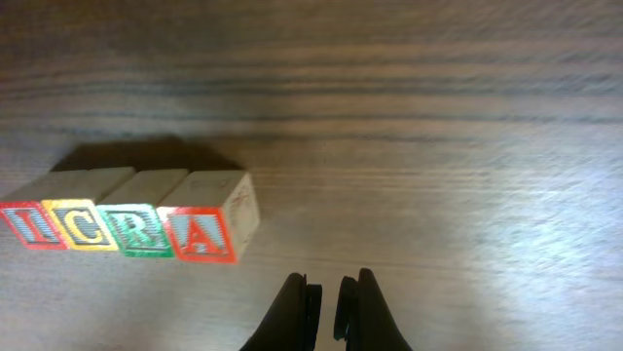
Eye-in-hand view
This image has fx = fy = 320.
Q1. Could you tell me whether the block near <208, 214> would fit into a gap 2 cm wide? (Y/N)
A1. N

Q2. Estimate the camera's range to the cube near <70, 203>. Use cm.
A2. Somewhere near 14.1 cm.

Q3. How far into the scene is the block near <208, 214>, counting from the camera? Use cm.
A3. About 12.7 cm.

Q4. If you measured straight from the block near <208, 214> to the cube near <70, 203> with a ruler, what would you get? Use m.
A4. Somewhere around 0.069 m.

